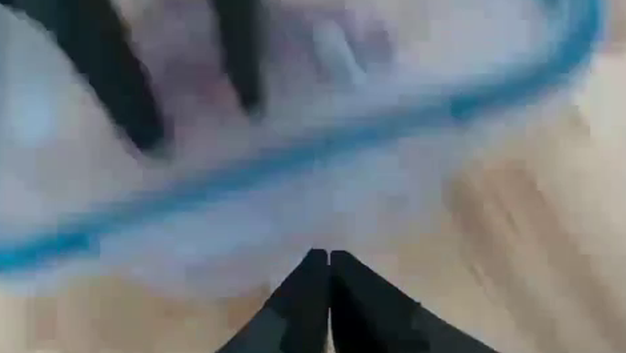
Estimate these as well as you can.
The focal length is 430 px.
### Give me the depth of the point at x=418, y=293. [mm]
148 millimetres

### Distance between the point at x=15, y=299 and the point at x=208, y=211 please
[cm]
8.8 centimetres

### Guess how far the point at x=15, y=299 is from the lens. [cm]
16.9 centimetres

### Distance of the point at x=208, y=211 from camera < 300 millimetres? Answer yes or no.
yes

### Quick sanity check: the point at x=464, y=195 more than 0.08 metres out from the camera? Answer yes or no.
yes

